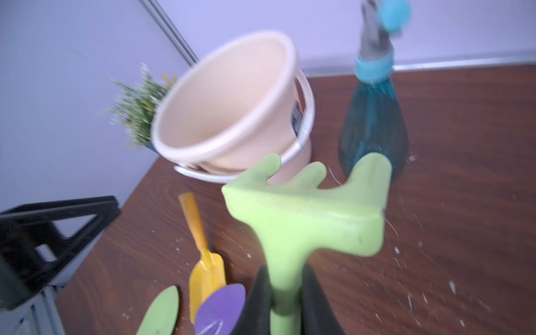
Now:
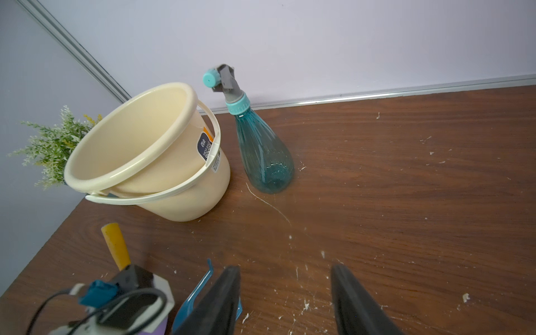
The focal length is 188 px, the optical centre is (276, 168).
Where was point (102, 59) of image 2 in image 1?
[174, 14]
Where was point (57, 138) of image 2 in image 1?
[137, 98]
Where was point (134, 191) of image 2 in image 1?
[222, 166]
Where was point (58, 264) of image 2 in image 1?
[140, 217]
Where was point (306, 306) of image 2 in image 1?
out of view
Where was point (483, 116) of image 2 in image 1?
out of view
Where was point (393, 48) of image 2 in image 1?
out of view
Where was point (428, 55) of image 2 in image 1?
out of view
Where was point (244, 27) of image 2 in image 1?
out of view
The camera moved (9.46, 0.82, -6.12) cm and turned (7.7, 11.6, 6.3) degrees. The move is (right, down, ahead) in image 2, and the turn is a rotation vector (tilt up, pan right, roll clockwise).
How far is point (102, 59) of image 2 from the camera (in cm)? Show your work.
Same point in image 1: (174, 14)
Lens distortion: small, but non-square pixels can throw off triangulation
Depth ~ 59.1 cm
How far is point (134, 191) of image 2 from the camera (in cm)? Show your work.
Same point in image 1: (222, 166)
Lens distortion: small
Without the rotation = (222, 166) rotated by (-7.7, -11.6, -6.3) degrees = (178, 201)
Shift in x = 178 - 134 = 44 px
Pixels from centre = 178 - 276 = -98 px
Depth = (focal length * move right - pixels from centre * move ahead) / shift = (188 * 9.46 - (-98) * (-6.12)) / 44 = (1778.48 - 599.76) / 44 = 1178.72 / 44 = 26.8 cm
